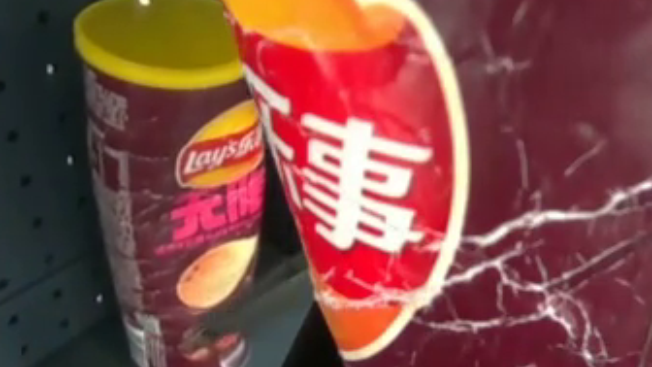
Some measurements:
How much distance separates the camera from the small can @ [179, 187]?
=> 29.2 cm from the camera.
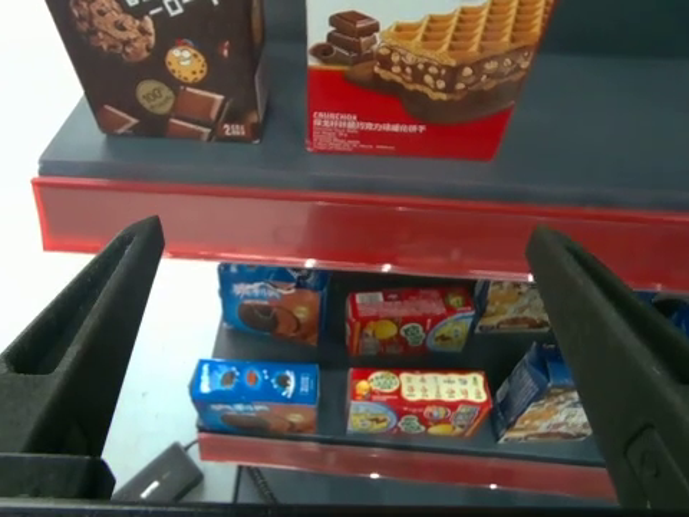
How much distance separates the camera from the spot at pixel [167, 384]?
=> 115.8 cm from the camera.
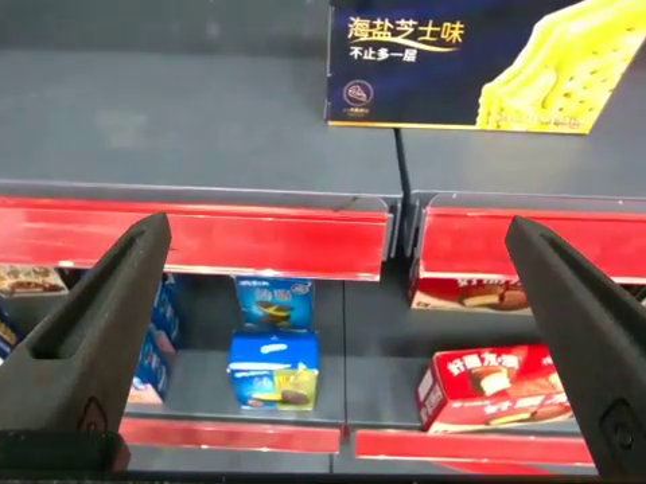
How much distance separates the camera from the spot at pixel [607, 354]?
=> 8.4 cm from the camera.
